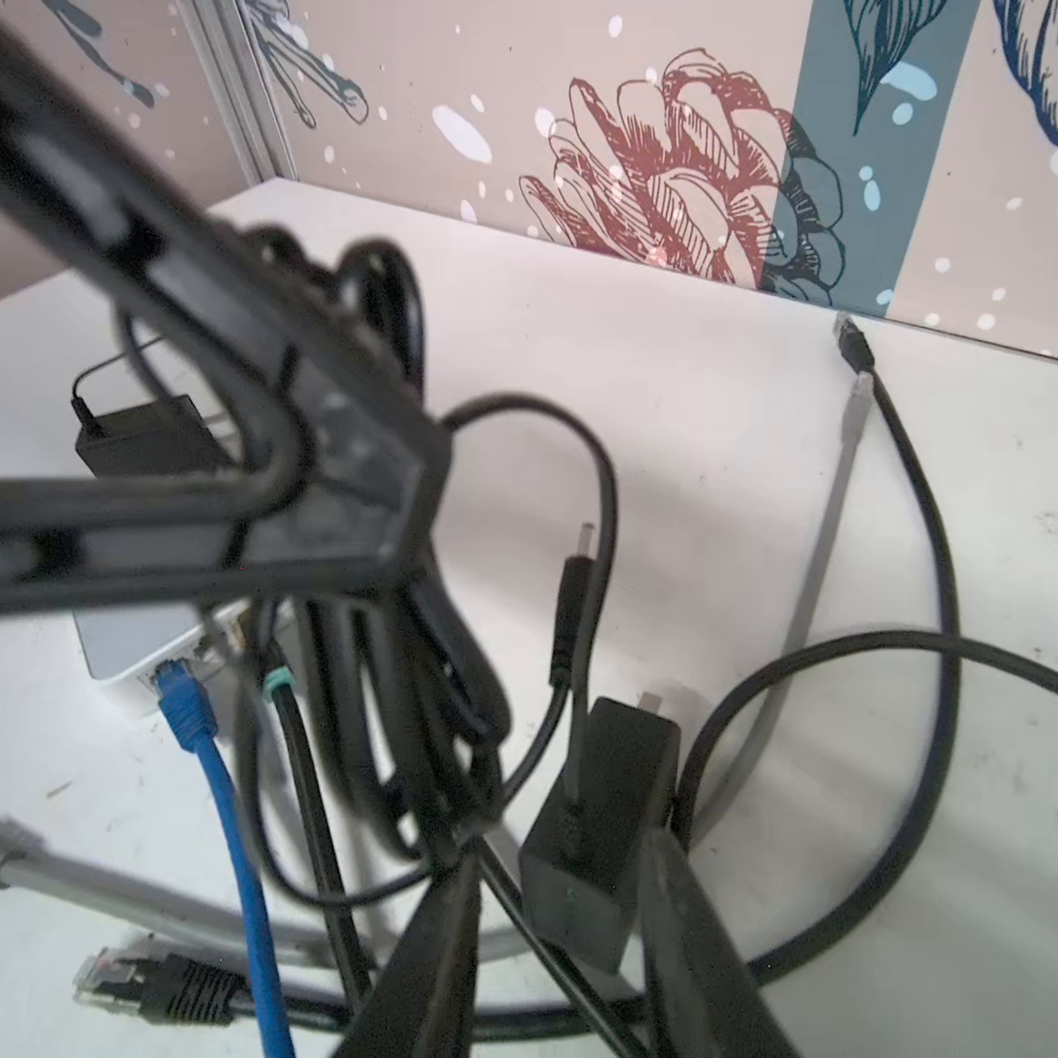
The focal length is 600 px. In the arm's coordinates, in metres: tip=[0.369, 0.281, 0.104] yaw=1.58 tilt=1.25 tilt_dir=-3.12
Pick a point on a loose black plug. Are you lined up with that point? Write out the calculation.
Loose black plug: pixel (150, 989)
Going straight down, the gripper lands at: (569, 968)
Error right in the picture: about -0.114 m
Error up in the picture: about 0.000 m
Picture right, in the arm's axes = (cos(yaw), sin(yaw)) = (cos(1.58), sin(1.58)) = (-0.009, 1.000)
Picture up, in the arm's axes = (-sin(yaw), cos(yaw)) = (-1.000, -0.009)
Move = error right * picture right + error up * picture up = -0.114 * (-0.009, 1.000) + 0.000 * (-1.000, -0.009) = (0.001, -0.114) m
Target = tip + move = (0.369, 0.281) + (0.001, -0.114) = (0.370, 0.167) m
Length of the move = sqrt(0.001^2 + (-0.114)^2) = 0.114 m
Lined up (within 0.02 m)? 0.114 >= 0.02, so no
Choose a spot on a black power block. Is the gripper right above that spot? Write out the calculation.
Black power block: pixel (593, 825)
Going straight down, the gripper lands at: (569, 968)
Error right in the picture: about 0.007 m
Error up in the picture: about 0.020 m
Picture right, in the arm's axes = (cos(yaw), sin(yaw)) = (cos(1.58), sin(1.58)) = (-0.009, 1.000)
Picture up, in the arm's axes = (-sin(yaw), cos(yaw)) = (-1.000, -0.009)
Move = error right * picture right + error up * picture up = 0.007 * (-0.009, 1.000) + 0.020 * (-1.000, -0.009) = (-0.020, 0.007) m
Target = tip + move = (0.369, 0.281) + (-0.020, 0.007) = (0.349, 0.288) m
Length of the move = sqrt((-0.020)^2 + 0.007^2) = 0.021 m
Lined up (within 0.02 m)? 0.021 >= 0.02, so no
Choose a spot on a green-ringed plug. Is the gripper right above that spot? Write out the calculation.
Green-ringed plug: pixel (277, 688)
Going straight down, the gripper lands at: (569, 968)
Error right in the picture: about -0.102 m
Error up in the picture: about 0.080 m
Picture right, in the arm's axes = (cos(yaw), sin(yaw)) = (cos(1.58), sin(1.58)) = (-0.009, 1.000)
Picture up, in the arm's axes = (-sin(yaw), cos(yaw)) = (-1.000, -0.009)
Move = error right * picture right + error up * picture up = -0.102 * (-0.009, 1.000) + 0.080 * (-1.000, -0.009) = (-0.079, -0.103) m
Target = tip + move = (0.369, 0.281) + (-0.079, -0.103) = (0.290, 0.178) m
Length of the move = sqrt((-0.079)^2 + (-0.103)^2) = 0.130 m
Lined up (within 0.02 m)? 0.130 >= 0.02, so no
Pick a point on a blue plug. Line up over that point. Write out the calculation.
Blue plug: pixel (181, 701)
Going straight down, the gripper lands at: (569, 968)
Error right in the picture: about -0.133 m
Error up in the picture: about 0.075 m
Picture right, in the arm's axes = (cos(yaw), sin(yaw)) = (cos(1.58), sin(1.58)) = (-0.009, 1.000)
Picture up, in the arm's axes = (-sin(yaw), cos(yaw)) = (-1.000, -0.009)
Move = error right * picture right + error up * picture up = -0.133 * (-0.009, 1.000) + 0.075 * (-1.000, -0.009) = (-0.074, -0.134) m
Target = tip + move = (0.369, 0.281) + (-0.074, -0.134) = (0.295, 0.147) m
Length of the move = sqrt((-0.074)^2 + (-0.134)^2) = 0.153 m
Already lined up (within 0.02 m)? 0.153 >= 0.02, so no
